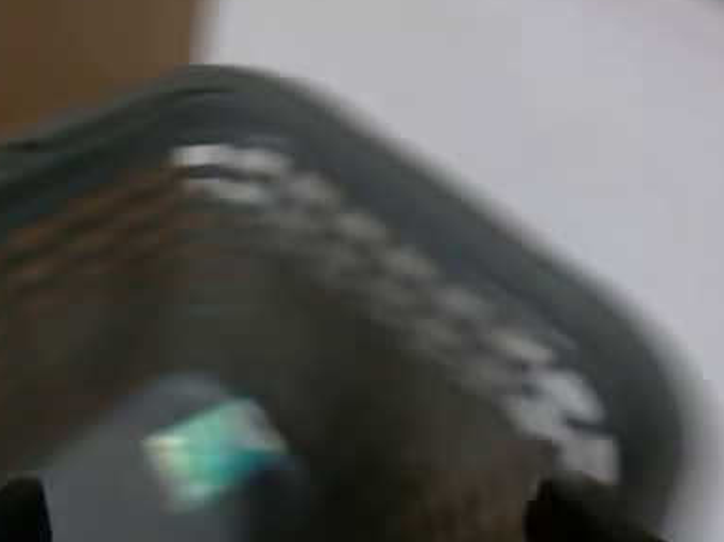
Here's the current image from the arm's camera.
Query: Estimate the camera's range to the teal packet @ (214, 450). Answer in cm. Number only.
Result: 43.7
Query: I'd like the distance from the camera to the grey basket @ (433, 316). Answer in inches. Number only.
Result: 13.8
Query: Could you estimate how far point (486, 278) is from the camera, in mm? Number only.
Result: 329
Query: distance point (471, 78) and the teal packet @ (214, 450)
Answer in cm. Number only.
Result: 33.8
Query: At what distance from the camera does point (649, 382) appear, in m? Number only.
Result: 0.299
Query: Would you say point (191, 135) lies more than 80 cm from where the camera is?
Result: Nope.
